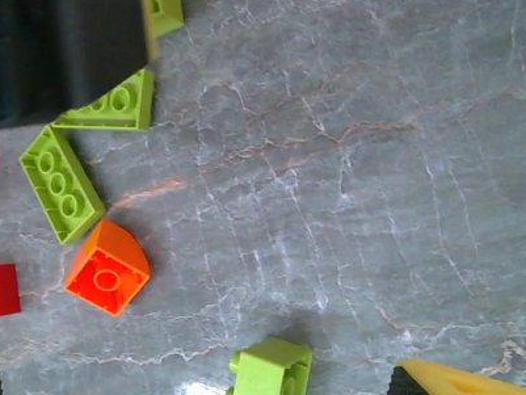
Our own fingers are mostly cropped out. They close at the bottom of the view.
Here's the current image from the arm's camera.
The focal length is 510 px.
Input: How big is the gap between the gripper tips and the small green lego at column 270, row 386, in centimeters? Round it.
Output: ~11 centimeters.
